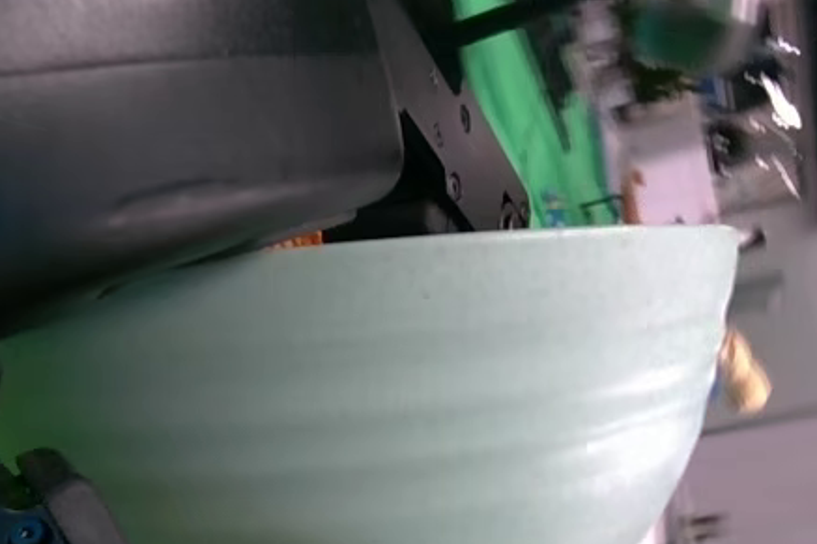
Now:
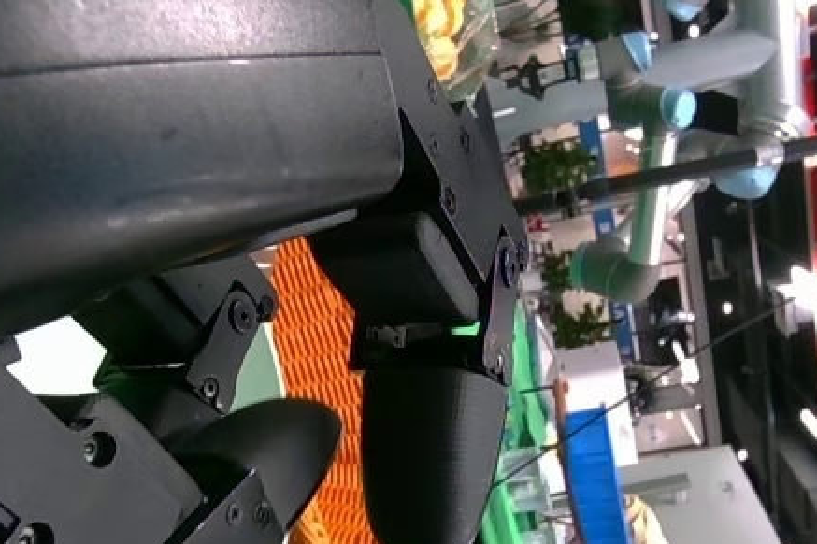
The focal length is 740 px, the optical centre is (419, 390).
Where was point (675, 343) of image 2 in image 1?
[768, 80]
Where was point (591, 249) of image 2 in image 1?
[665, 9]
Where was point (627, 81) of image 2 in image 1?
out of view
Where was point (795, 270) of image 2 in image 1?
out of view
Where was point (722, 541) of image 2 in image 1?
out of view
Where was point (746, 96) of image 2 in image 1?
out of view
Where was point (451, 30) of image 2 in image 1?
out of view
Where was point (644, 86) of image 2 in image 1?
out of view
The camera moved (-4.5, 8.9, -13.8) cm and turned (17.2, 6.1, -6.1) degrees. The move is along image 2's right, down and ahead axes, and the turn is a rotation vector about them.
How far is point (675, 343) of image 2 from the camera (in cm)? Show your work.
Match in image 1: (768, 80)
Lens distortion: small
Without the rotation = (768, 80) rotated by (-17.2, -6.1, 6.1) degrees = (673, 355)
Parallax in y = 355 − 343 = 12 px
Pixels from centre = 355 − 390 = -35 px
Depth = (focal length × move down − pixels from centre × move ahead) ÷ parallax = (740 × 8.9 − (-35) × (-13.8)) ÷ 12 = (6586 − 483) ÷ 12 = 6103 ÷ 12 = 508.6 cm
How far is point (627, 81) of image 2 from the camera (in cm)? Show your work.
Match in image 1: out of view, so can't triangulate
Depth ≈ 148.7 cm
